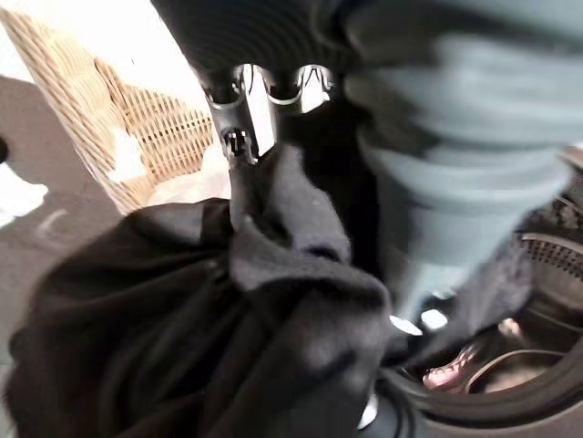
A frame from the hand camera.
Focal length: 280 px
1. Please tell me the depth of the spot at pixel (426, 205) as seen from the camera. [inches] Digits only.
2.7
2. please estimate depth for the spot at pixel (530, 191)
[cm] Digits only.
6.3
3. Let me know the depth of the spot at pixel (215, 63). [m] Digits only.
0.075
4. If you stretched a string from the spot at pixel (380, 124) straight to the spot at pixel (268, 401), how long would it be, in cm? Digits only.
7.2
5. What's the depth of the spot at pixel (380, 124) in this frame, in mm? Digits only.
62
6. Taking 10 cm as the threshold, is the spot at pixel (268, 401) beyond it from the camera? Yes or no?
No.
